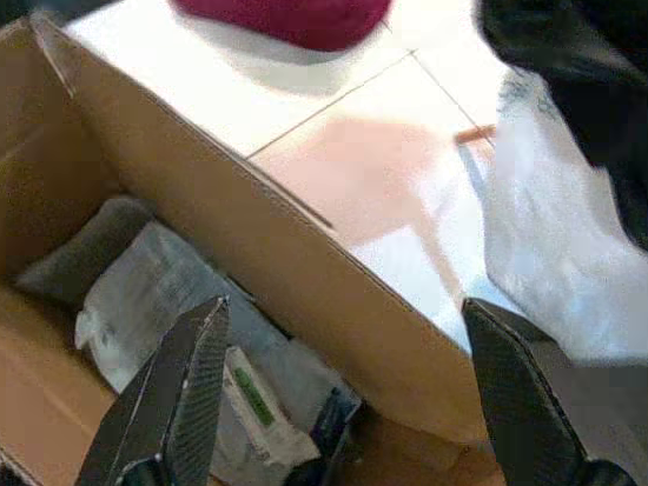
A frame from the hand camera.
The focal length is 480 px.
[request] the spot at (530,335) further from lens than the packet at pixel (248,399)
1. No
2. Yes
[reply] 1.
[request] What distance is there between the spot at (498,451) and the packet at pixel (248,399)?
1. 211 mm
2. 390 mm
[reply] 2.
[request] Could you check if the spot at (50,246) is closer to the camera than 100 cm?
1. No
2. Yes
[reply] 2.
